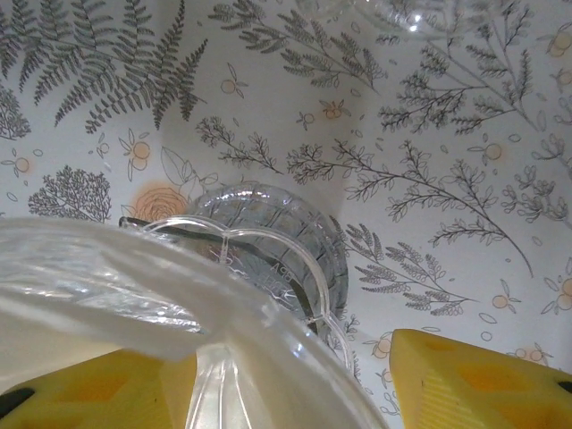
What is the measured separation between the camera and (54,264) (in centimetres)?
21.9

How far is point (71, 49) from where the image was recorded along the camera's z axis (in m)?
0.214

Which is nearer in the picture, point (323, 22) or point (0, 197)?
point (323, 22)

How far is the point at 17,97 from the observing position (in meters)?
0.220

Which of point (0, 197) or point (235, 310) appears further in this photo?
point (0, 197)

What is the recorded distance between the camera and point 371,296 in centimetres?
21.4

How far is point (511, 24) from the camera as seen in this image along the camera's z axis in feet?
0.635

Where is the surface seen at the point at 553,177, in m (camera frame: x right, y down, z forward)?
(0.153, -0.021, 0.199)

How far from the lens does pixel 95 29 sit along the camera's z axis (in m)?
0.212

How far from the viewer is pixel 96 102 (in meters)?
0.216

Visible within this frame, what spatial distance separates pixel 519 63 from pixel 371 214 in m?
0.119

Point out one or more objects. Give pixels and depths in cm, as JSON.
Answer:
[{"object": "filter", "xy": [108, 269], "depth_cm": 21.3}]

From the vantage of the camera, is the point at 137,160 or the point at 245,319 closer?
the point at 245,319

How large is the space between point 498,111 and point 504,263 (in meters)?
0.089

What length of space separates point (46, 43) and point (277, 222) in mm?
183

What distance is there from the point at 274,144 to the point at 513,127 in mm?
138

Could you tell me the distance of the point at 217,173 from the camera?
0.704 feet

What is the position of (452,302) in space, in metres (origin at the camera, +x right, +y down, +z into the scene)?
(0.100, 0.054, 0.211)
